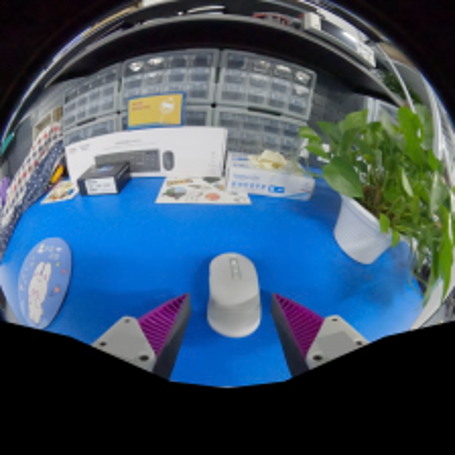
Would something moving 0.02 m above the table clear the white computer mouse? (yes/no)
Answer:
no
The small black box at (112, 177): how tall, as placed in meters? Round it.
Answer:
0.05 m
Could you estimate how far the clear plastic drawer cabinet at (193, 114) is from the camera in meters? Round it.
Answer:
0.41 m
